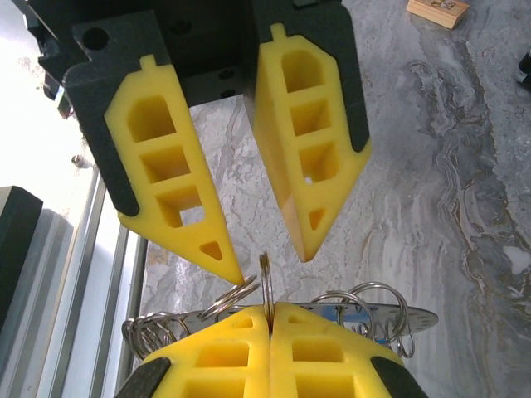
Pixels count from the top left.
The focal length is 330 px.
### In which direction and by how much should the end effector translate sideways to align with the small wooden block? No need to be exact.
20 cm right, more or less.

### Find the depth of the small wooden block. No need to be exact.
That's 36 cm.

